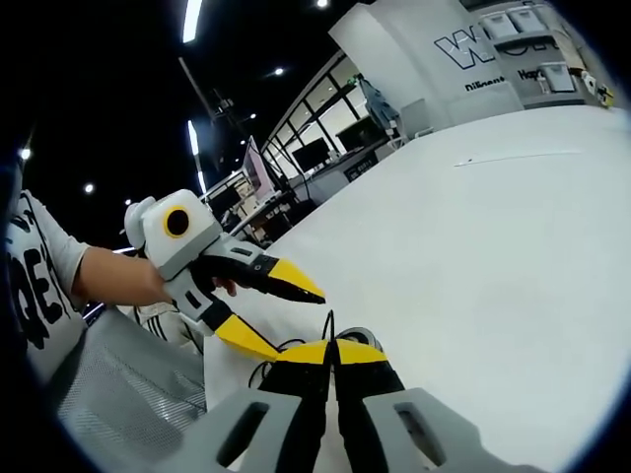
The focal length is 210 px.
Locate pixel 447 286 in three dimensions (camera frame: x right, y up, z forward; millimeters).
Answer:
(103, -37, 151)

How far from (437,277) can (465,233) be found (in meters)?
0.068

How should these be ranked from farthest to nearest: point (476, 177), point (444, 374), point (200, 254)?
point (476, 177) → point (200, 254) → point (444, 374)

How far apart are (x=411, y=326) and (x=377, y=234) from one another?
0.184m

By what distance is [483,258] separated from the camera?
0.475 feet

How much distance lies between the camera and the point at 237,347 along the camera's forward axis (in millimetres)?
127

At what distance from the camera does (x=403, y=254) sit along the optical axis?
0.226 m

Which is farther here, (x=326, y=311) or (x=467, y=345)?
(x=326, y=311)

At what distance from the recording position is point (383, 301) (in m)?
0.185

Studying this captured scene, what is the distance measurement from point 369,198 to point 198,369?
19.62 inches

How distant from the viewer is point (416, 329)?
0.136m

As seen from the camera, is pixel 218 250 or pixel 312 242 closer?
pixel 218 250

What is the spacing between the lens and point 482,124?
0.512 m

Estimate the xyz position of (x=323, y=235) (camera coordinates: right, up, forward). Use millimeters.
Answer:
(-1, 14, 440)

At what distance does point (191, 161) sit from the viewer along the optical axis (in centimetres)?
341.2

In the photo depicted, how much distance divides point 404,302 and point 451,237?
0.093 meters

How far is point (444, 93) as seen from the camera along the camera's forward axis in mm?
1444
